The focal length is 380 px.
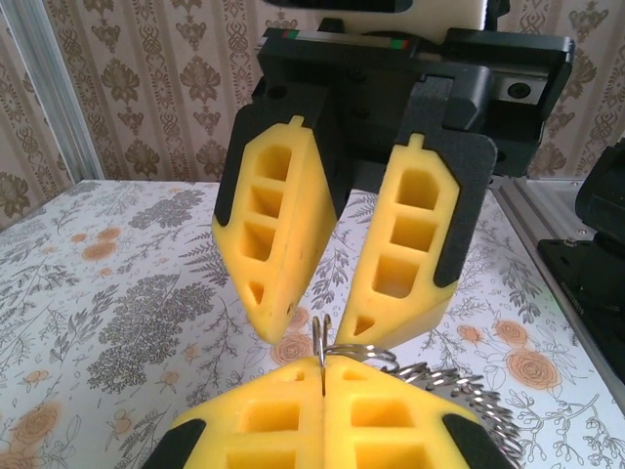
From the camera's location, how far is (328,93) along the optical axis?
0.390ft

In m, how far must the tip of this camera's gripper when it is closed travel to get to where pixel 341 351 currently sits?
0.008

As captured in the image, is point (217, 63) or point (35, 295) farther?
point (217, 63)

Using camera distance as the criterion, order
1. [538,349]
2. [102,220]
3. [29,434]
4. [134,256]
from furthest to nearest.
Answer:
[102,220]
[134,256]
[538,349]
[29,434]

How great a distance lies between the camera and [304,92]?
11.8 centimetres

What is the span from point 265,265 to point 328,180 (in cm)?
4.3

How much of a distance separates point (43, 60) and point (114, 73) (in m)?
0.109

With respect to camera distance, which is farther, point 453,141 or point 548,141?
point 548,141

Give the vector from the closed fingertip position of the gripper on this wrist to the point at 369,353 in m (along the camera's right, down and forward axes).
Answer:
(0.012, -0.003, 0.006)

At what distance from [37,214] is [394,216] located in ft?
2.145

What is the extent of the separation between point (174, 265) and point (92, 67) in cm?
41.7

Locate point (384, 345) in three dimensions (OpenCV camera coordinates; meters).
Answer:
(0.019, 0.030, 0.104)

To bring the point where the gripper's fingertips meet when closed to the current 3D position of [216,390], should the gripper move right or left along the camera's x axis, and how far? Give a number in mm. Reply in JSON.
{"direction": "left", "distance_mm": 83}

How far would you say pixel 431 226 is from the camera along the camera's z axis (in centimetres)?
10.0

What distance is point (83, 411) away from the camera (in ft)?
0.965

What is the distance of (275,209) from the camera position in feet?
0.392

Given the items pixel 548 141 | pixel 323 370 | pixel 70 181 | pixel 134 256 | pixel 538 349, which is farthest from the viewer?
pixel 70 181

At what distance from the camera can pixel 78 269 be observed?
0.453 meters

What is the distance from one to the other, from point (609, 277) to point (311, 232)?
0.347 metres

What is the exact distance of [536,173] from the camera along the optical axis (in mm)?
631

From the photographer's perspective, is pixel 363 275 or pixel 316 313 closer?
pixel 363 275

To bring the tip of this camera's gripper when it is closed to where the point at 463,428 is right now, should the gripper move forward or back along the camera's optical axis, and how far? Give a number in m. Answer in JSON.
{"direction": "back", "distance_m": 0.034}

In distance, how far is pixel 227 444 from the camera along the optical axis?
0.191 feet

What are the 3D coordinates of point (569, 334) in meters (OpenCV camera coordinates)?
(0.231, 0.091, 0.343)

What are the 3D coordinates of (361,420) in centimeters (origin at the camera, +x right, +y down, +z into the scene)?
(0.9, 3.6, 7.3)

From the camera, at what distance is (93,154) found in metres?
0.712

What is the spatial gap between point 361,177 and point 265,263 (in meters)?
0.067
